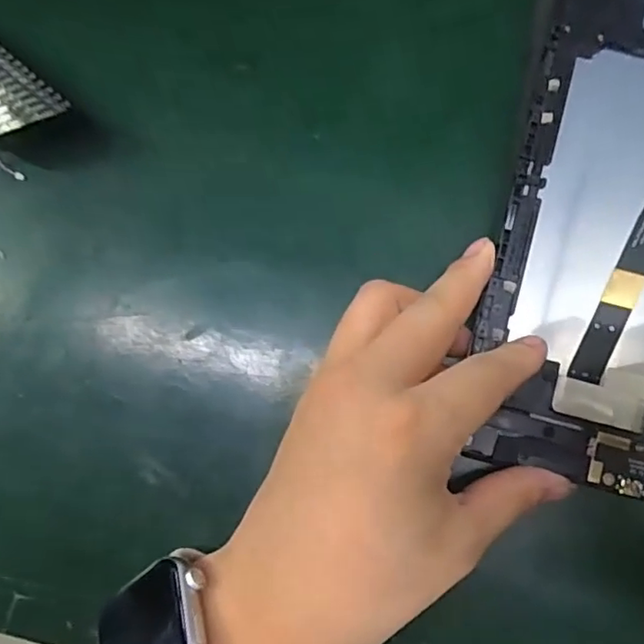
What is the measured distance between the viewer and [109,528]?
24.2 centimetres

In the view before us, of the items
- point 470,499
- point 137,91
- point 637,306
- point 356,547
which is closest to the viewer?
point 356,547

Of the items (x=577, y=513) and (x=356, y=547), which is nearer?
(x=356, y=547)

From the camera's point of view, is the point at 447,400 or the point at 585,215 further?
the point at 585,215

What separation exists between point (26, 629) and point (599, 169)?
0.302m

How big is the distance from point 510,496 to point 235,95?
8.21 inches

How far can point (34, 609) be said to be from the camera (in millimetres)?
237

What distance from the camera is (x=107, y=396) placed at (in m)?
0.254

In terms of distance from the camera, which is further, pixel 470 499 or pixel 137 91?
pixel 137 91

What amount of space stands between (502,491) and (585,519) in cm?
6.5

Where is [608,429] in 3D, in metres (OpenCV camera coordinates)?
(0.117, 0.044, 0.223)

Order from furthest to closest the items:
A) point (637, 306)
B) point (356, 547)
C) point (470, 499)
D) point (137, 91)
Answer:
point (137, 91) > point (637, 306) > point (470, 499) > point (356, 547)

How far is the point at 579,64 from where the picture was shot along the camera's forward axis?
0.249 meters

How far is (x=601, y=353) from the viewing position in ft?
0.756

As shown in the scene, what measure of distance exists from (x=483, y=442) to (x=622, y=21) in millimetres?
189

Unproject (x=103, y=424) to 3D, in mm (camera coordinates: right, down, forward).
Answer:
(-90, 45, 251)

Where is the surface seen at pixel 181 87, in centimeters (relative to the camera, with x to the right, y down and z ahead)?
(-5.9, -10.1, 27.4)

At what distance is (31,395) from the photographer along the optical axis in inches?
10.01

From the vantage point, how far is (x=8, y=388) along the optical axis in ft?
0.840

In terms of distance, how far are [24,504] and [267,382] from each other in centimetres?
11.0

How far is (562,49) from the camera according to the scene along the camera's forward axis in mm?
251

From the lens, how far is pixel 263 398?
25.7cm

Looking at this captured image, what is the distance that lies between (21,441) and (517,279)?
0.216 m
